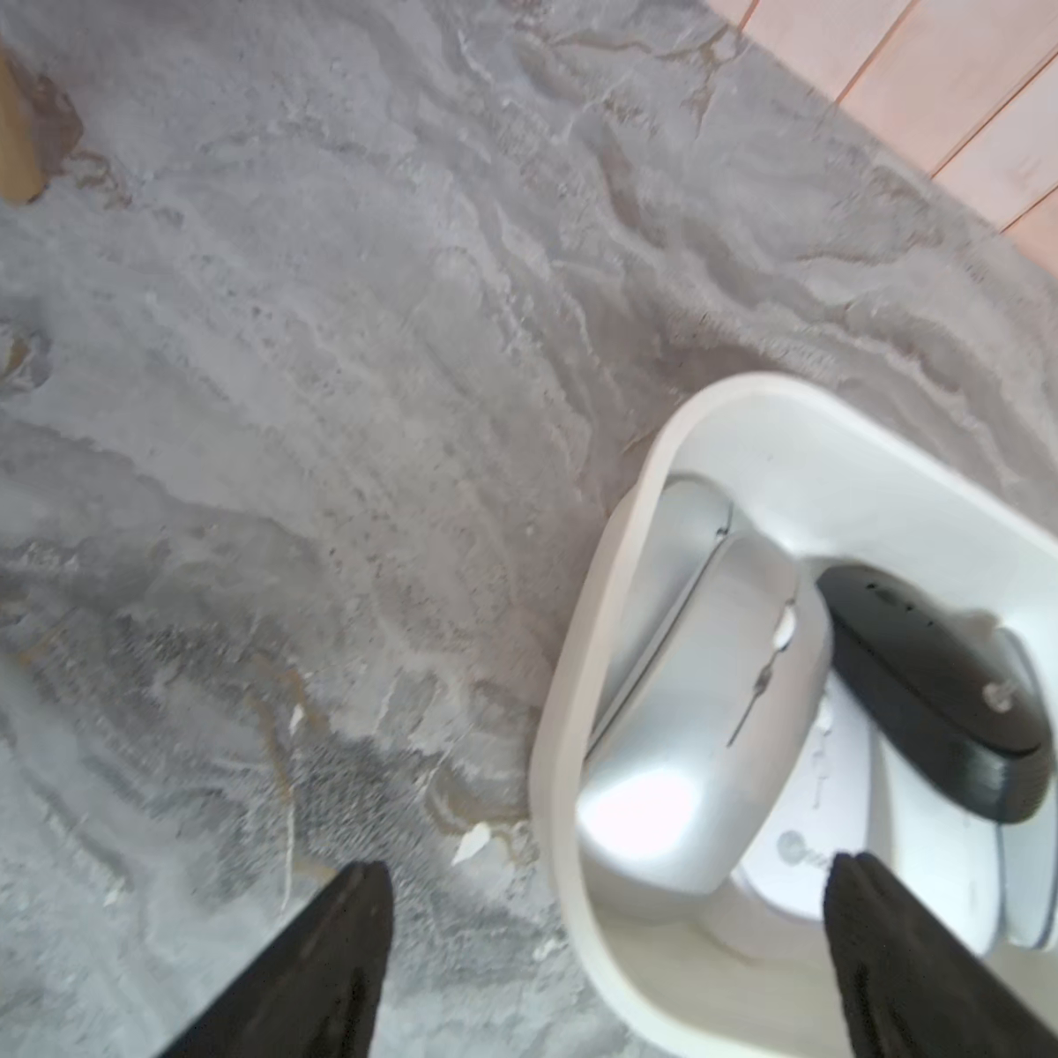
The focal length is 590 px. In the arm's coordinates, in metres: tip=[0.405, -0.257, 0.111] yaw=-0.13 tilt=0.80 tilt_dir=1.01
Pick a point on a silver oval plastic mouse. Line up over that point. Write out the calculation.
Silver oval plastic mouse: pixel (697, 743)
Spot straight below the gripper: (486, 794)
Offset right in the image ≈ 0.047 m
Offset up in the image ≈ 0.015 m
Image right, in the arm's axes = (cos(yaw), sin(yaw)) = (cos(-0.13), sin(-0.13)) = (0.992, -0.130)
Image up, in the arm's axes = (-sin(yaw), cos(yaw)) = (0.130, 0.992)
Move = offset right · image right + offset up · image up = 0.047 · (0.992, -0.130) + 0.015 · (0.130, 0.992) = (0.049, 0.009) m
Goal = tip + move = (0.405, -0.257) + (0.049, 0.009) = (0.454, -0.248) m
Length of the move = √(0.049² + 0.009²) = 0.050 m
Already lined up (within 0.02 m)? 0.050 ≥ 0.02, so no
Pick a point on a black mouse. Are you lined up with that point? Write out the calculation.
Black mouse: pixel (956, 711)
Spot straight below the gripper: (486, 794)
Offset right in the image ≈ 0.137 m
Offset up in the image ≈ 0.022 m
Image right, in the arm's axes = (cos(yaw), sin(yaw)) = (cos(-0.13), sin(-0.13)) = (0.992, -0.130)
Image up, in the arm's axes = (-sin(yaw), cos(yaw)) = (0.130, 0.992)
Move = offset right · image right + offset up · image up = 0.137 · (0.992, -0.130) + 0.022 · (0.130, 0.992) = (0.139, 0.004) m
Goal = tip + move = (0.405, -0.257) + (0.139, 0.004) = (0.544, -0.253) m
Length of the move = √(0.139² + 0.004²) = 0.139 m
Lined up (within 0.02 m)? 0.139 ≥ 0.02, so no
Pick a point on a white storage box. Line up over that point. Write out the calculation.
White storage box: pixel (821, 475)
Spot straight below the gripper: (486, 794)
Offset right in the image ≈ 0.099 m
Offset up in the image ≈ 0.095 m
Image right, in the arm's axes = (cos(yaw), sin(yaw)) = (cos(-0.13), sin(-0.13)) = (0.992, -0.130)
Image up, in the arm's axes = (-sin(yaw), cos(yaw)) = (0.130, 0.992)
Move = offset right · image right + offset up · image up = 0.099 · (0.992, -0.130) + 0.095 · (0.130, 0.992) = (0.111, 0.081) m
Goal = tip + move = (0.405, -0.257) + (0.111, 0.081) = (0.516, -0.176) m
Length of the move = √(0.111² + 0.081²) = 0.137 m
Already lined up (within 0.02 m)? 0.137 ≥ 0.02, so no
